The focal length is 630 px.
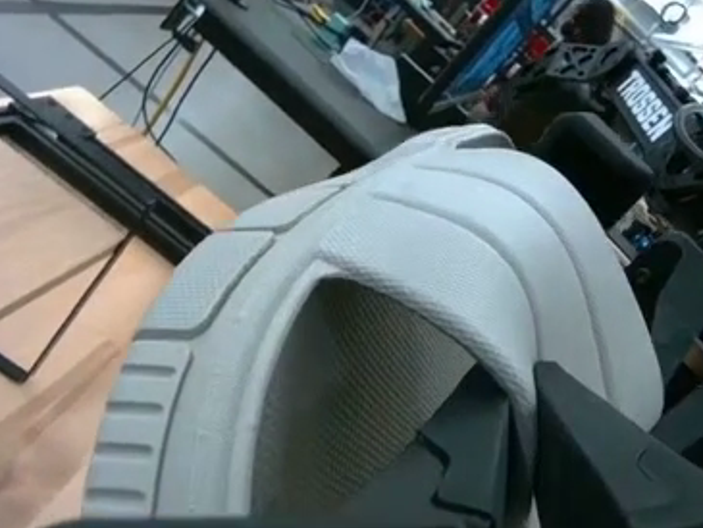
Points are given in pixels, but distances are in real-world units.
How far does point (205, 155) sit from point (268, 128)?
2.416ft

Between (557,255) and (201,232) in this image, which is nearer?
(557,255)

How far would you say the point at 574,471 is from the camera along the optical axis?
0.220 ft

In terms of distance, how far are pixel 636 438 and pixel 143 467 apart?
64 mm

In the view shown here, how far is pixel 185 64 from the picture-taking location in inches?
45.09

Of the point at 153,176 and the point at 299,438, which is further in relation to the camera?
the point at 153,176

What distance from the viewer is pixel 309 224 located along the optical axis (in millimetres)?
102

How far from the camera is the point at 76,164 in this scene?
2.216 ft

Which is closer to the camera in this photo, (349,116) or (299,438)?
(299,438)

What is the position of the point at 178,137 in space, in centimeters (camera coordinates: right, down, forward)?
(-71.3, -53.0, 279.3)

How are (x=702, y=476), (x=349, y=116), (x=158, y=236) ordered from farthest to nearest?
(x=349, y=116)
(x=158, y=236)
(x=702, y=476)

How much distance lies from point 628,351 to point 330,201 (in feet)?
0.242

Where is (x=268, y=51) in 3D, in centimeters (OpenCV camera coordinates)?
(-11.7, -31.3, 95.5)

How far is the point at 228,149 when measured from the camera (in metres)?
3.006

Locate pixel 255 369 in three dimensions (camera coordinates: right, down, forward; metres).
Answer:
(-0.013, 0.015, 0.089)

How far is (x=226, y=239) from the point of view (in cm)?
10.6

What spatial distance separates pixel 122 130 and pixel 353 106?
369mm

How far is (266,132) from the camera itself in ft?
11.239

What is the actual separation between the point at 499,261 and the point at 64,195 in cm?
36.9

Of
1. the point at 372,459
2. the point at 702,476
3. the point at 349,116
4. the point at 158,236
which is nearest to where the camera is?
the point at 702,476

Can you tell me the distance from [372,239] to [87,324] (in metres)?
0.507

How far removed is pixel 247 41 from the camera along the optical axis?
0.950 meters

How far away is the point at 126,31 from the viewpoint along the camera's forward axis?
3183mm
